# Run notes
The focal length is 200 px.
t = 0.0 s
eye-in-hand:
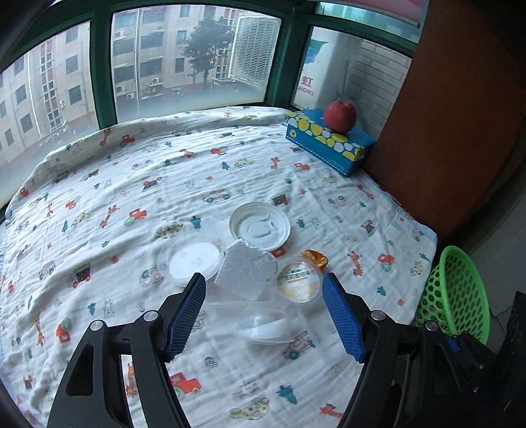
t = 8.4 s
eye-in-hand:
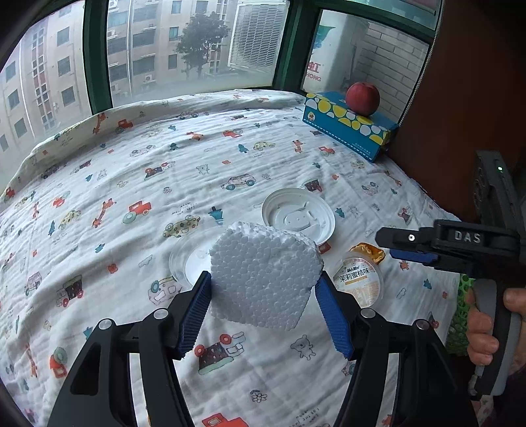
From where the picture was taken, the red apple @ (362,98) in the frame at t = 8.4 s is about 14 in away.
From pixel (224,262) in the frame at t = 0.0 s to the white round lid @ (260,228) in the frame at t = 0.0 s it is 4 in.
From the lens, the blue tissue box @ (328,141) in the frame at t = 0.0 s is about 18 in away.
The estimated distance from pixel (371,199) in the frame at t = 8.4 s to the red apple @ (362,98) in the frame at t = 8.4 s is 9 in.
